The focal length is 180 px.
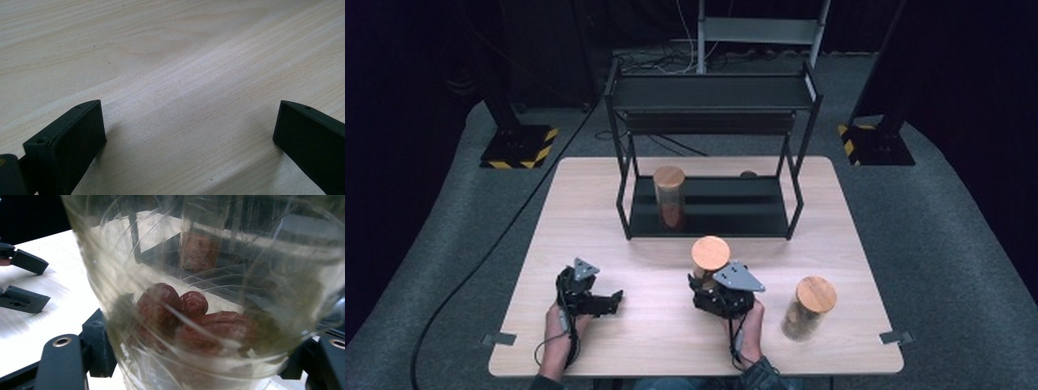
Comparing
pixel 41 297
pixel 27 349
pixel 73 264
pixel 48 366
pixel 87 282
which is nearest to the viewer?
pixel 48 366

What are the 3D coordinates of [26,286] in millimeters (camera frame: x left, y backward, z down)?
(209, -251, -8)

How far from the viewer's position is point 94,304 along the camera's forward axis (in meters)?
0.226

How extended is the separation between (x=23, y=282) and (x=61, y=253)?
96 millimetres

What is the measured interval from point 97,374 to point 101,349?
0.012m

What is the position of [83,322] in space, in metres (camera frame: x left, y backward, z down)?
(0.102, -0.202, 0.034)

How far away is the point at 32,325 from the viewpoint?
195 mm

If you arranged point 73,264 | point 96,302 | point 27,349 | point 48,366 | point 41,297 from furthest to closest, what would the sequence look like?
point 73,264
point 96,302
point 41,297
point 27,349
point 48,366

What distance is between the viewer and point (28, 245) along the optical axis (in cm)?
35.2

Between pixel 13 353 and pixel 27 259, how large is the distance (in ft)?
0.480

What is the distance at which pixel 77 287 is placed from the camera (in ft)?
0.823

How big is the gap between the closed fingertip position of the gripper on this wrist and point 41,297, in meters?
0.178

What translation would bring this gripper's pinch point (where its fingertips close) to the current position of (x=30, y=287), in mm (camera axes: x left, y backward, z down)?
(210, -136, -13)

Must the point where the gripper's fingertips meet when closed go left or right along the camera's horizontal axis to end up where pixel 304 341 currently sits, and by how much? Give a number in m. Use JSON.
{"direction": "right", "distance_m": 0.045}

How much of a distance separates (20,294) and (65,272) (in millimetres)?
108

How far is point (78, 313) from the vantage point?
0.213m

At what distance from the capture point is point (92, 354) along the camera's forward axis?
0.072m

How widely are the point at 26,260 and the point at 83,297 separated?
0.343 ft

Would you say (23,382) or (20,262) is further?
(20,262)

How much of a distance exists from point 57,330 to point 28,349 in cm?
2.9

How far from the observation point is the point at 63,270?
0.947ft

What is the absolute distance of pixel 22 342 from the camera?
17.8 centimetres

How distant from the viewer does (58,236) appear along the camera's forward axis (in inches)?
15.59

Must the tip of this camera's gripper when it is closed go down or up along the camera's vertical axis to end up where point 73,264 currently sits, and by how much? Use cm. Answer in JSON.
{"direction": "up", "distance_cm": 5.5}

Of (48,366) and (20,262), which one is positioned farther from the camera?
(20,262)

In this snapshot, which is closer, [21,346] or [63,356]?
[63,356]

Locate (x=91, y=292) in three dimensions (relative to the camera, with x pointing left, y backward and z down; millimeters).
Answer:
(112, -245, 0)
